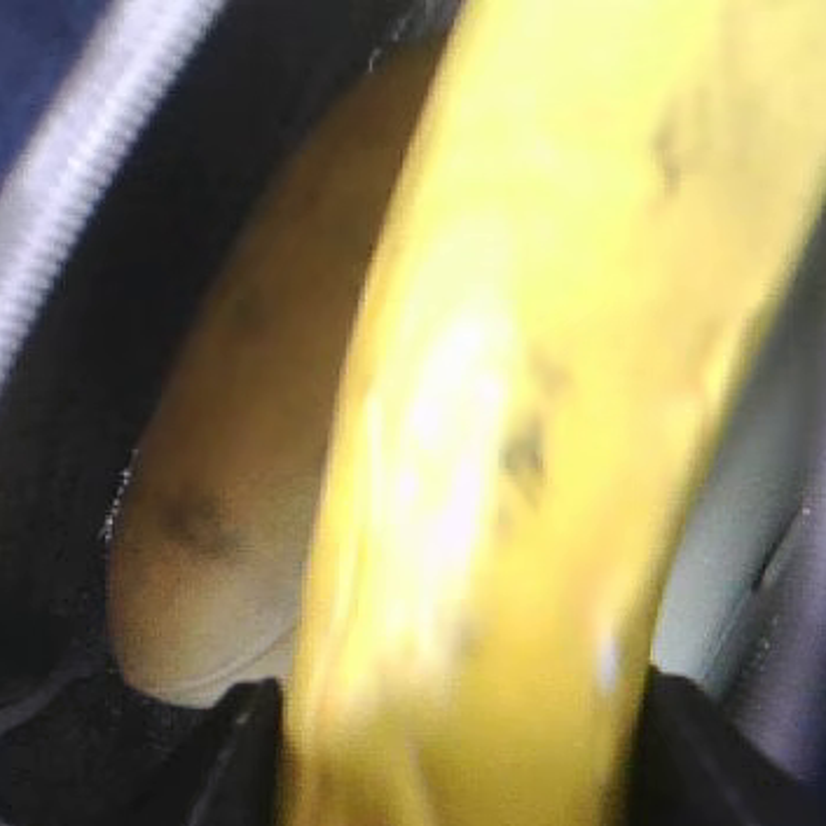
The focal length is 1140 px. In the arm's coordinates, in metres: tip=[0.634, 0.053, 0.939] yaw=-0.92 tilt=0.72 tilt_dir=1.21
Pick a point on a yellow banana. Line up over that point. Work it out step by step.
Yellow banana: at (508, 565)
Spot straight below the gripper: (455, 759)
Error right in the image ≈ 0.016 m
Error up in the image ≈ 0.016 m
Image right, in the arm's axes = (cos(yaw), sin(yaw)) = (cos(-0.92), sin(-0.92)) = (0.606, -0.796)
Image up, in the arm's axes = (-sin(yaw), cos(yaw)) = (0.796, 0.606)
Move = error right * image right + error up * image up = 0.016 * (0.606, -0.796) + 0.016 * (0.796, 0.606) = (0.022, -0.003) m
Target = tip + move = (0.634, 0.053) + (0.022, -0.003) = (0.656, 0.050) m
Distance to move = sqrt(0.022^2 + (-0.003)^2) = 0.022 m
Already lined up (within 0.02 m)? 0.022 >= 0.02, so no
